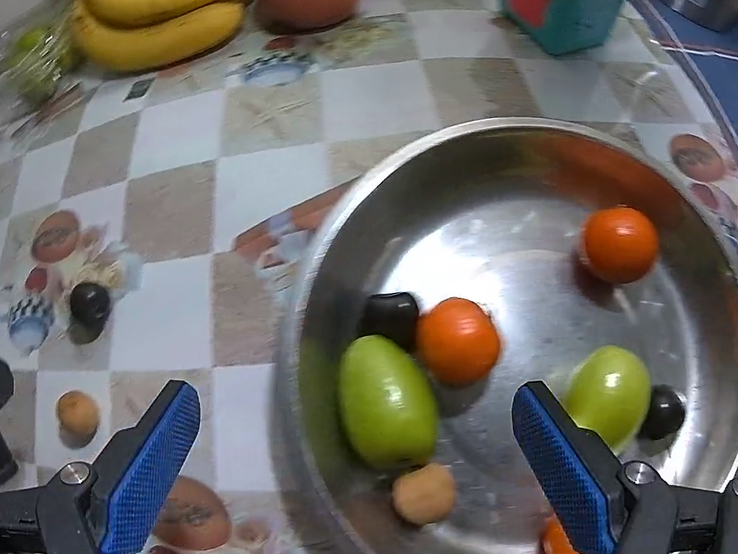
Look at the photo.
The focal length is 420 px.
With pixel x increasing to the right, is the image centre's x minus the teal box at pixel x=567, y=8's x-coordinate negative or positive?
[a] negative [b] positive
Answer: a
Would cropping away the left half of this picture keep the teal box at pixel x=567, y=8 in view?
[a] yes [b] no
Answer: a
